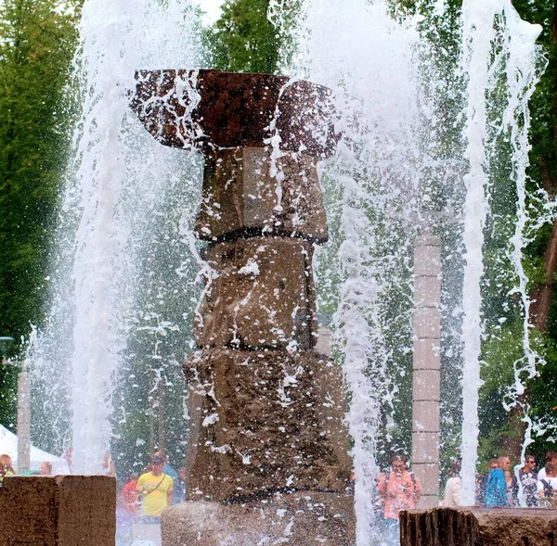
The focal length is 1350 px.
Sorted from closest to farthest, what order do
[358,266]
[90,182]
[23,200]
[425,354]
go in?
1. [358,266]
2. [90,182]
3. [425,354]
4. [23,200]

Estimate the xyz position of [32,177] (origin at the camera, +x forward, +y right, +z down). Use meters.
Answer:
(26.22, -4.79, -1.86)

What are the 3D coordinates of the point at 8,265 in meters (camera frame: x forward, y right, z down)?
(25.44, -5.09, -0.14)

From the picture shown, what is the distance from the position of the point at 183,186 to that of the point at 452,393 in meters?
8.47

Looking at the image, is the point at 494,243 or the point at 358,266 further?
the point at 494,243

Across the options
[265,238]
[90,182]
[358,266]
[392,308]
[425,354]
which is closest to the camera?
[265,238]

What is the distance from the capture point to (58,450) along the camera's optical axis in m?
23.8

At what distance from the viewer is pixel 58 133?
26.4 m

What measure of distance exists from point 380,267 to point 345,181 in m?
9.79

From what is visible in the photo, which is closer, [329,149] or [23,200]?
[329,149]

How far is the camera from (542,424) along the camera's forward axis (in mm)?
22172

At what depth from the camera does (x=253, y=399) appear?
23.3 ft

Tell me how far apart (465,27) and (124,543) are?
23.0ft

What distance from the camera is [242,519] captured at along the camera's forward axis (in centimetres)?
697

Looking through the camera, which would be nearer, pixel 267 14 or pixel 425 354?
pixel 425 354

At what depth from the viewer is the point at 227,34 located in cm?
2569

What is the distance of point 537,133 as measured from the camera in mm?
22766

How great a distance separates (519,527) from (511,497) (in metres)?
11.6

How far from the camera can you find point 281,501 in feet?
23.2

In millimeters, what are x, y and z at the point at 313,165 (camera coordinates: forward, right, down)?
(7625, 197, -609)

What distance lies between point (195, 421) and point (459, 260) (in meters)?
15.4

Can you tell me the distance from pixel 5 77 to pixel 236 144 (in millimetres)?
20682

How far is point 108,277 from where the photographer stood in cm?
973
